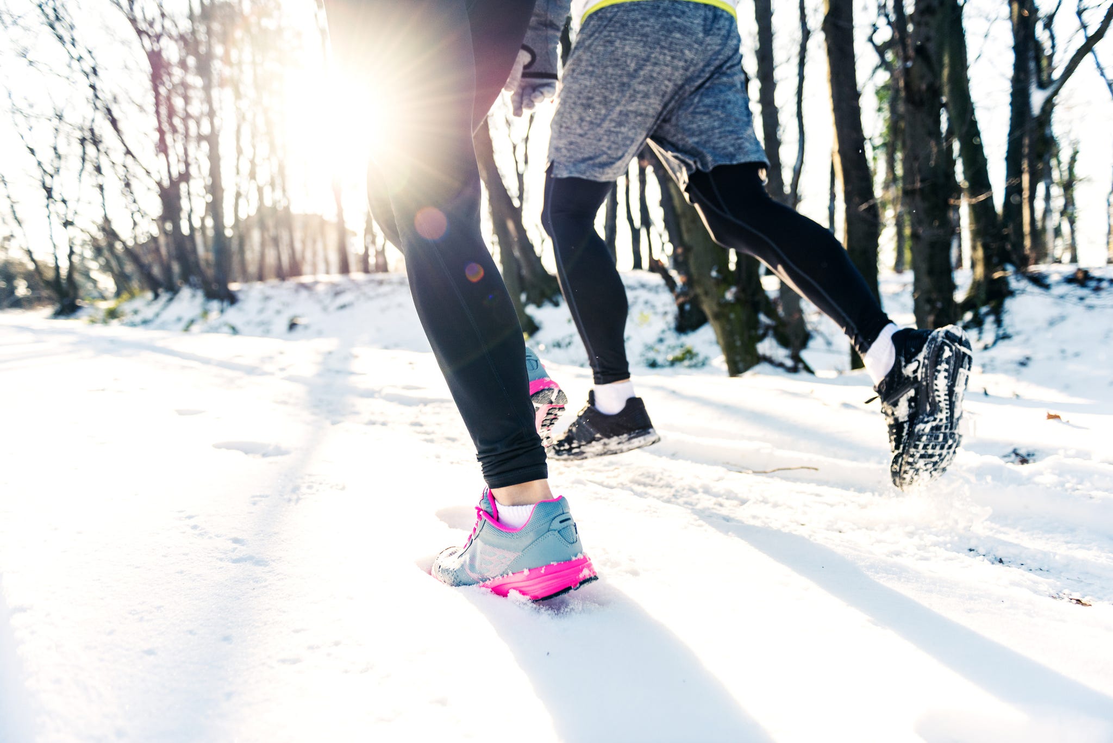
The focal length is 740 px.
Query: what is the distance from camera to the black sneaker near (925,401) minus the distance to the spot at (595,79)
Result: -0.23 m
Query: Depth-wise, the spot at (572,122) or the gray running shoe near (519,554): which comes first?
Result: the gray running shoe near (519,554)
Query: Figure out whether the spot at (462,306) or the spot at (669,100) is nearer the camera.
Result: the spot at (462,306)
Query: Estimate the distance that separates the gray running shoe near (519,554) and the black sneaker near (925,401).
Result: 0.82 m
